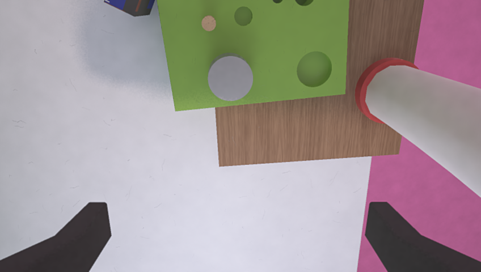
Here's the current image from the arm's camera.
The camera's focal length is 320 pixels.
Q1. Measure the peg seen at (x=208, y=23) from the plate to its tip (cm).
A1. Roughly 3.1cm

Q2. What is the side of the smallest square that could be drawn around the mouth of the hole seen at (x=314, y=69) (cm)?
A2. Roughly 4.3cm

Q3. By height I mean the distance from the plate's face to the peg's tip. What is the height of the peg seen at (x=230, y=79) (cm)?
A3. Roughly 2.8cm

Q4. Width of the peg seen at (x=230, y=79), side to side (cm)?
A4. Roughly 5.0cm

